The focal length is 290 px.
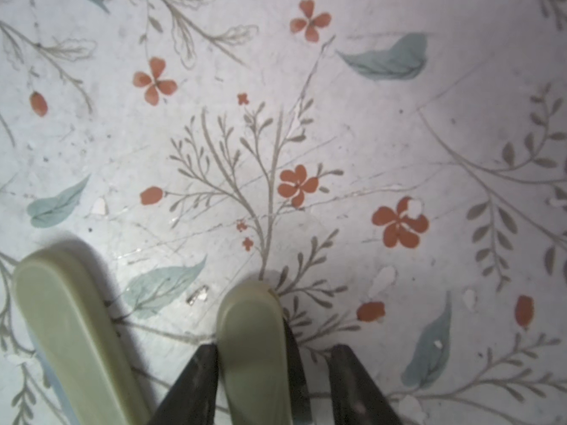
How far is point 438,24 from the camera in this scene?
0.306ft

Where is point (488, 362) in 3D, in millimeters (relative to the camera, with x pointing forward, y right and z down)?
(102, 69, 47)

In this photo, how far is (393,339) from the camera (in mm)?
102

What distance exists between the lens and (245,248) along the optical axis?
0.100m

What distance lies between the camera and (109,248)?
101 millimetres

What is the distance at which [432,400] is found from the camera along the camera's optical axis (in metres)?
0.104

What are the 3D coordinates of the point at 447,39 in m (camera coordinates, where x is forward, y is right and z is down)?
(0.094, 0.053, -0.053)

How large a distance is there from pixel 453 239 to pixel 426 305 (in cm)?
2.3

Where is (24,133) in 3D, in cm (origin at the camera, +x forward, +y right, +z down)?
(9.8, -9.3, -2.7)

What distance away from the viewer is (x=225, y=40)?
0.094 meters

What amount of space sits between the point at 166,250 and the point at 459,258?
0.101 metres

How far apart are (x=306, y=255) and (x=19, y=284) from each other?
0.321 ft

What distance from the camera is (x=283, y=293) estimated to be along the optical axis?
0.101 m

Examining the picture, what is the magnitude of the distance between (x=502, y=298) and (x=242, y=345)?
0.289 ft

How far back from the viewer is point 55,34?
9.5 cm

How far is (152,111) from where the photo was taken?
3.81 inches

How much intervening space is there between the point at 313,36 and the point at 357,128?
32 mm

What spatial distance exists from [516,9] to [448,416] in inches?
5.04
